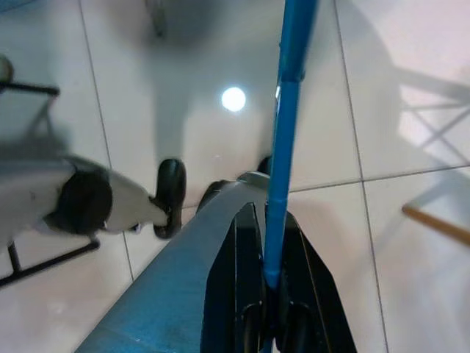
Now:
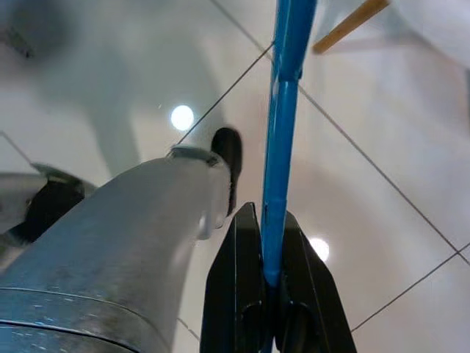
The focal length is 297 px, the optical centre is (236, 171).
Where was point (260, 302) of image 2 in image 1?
on the gripper
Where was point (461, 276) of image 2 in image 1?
out of view
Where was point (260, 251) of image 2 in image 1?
on the gripper
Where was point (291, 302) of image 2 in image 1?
on the gripper
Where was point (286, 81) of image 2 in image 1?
on the gripper
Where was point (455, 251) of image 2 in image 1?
out of view
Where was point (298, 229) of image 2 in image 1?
on the gripper
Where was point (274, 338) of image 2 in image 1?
on the gripper
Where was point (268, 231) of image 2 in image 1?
on the gripper
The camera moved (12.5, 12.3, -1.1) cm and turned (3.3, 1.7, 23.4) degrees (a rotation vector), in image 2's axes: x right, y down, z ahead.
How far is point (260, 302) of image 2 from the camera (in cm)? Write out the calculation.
Match in image 1: it moves with the camera, so can't triangulate
Depth by eye ≈ 6.6 cm
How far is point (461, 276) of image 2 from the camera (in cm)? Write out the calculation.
Match in image 1: out of view, so can't triangulate
Depth by eye ≈ 60.3 cm
